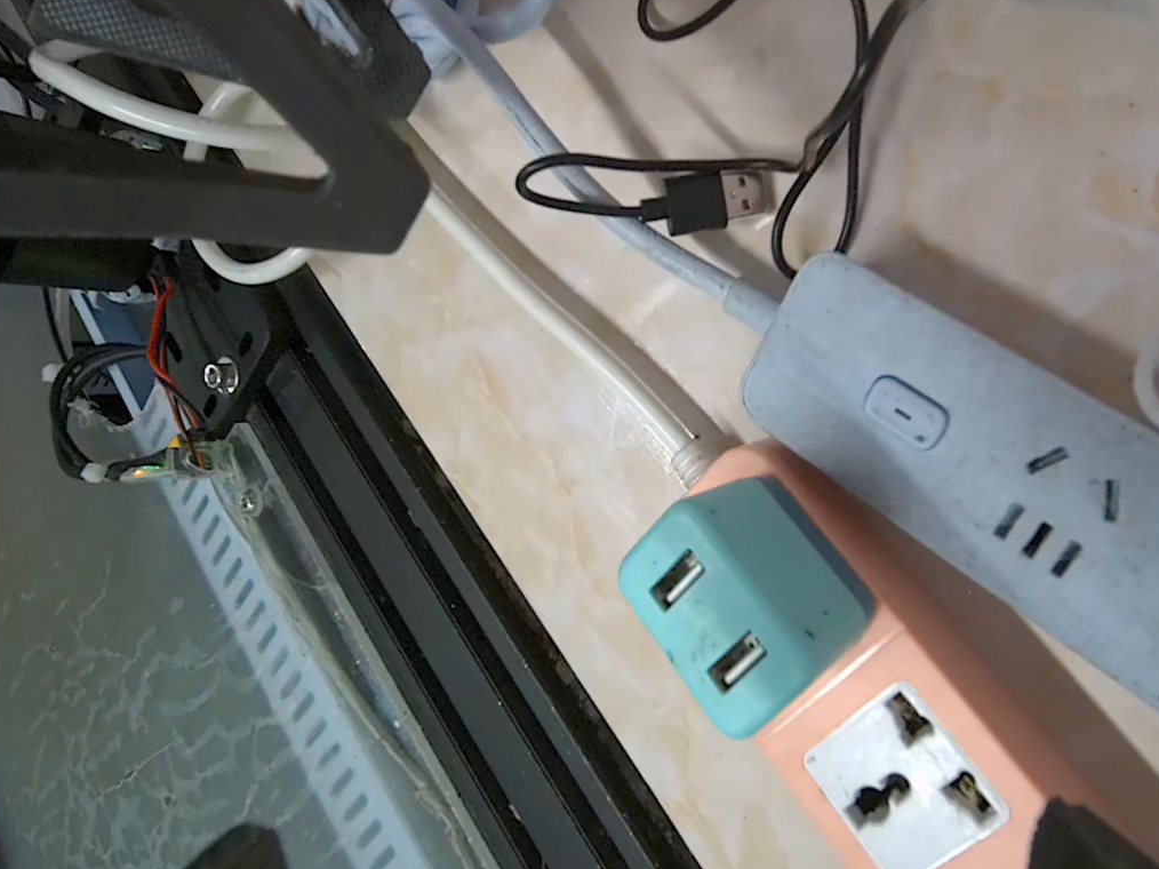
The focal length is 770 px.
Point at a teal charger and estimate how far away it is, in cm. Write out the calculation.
Position in the image: (752, 605)
Edges: (671, 508), (812, 682)
Apparent size = sqrt((812 - 671)^2 + (682 - 508)^2) = 224 px
True size: about 4.0 cm
Distance from the camera = focal length * true size / apparent size = 770 * 4.0 / 224 = 13.8 cm
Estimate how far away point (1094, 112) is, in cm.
17.8
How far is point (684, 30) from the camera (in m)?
0.225
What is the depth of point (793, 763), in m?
0.188
